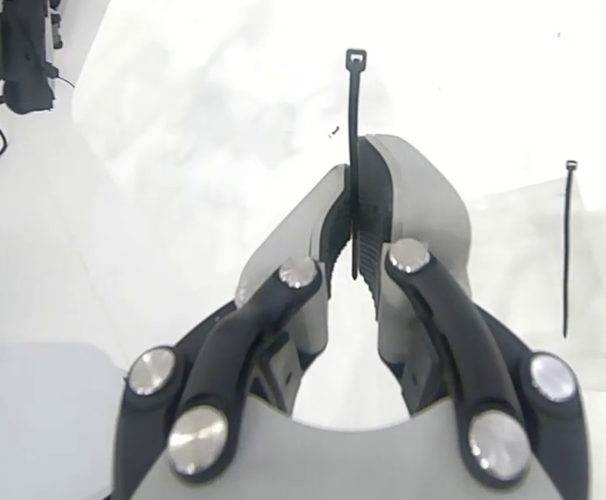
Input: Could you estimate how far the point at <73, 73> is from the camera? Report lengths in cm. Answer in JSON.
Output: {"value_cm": 216.6}
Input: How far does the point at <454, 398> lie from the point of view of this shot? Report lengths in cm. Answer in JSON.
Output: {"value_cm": 6.9}
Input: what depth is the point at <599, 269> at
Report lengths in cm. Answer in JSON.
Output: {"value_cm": 19.6}
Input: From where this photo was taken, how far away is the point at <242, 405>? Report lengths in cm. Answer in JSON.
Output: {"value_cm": 7.2}
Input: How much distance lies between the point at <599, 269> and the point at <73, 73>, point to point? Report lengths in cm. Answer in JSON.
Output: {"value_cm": 261.7}
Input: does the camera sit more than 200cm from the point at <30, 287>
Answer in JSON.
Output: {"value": true}
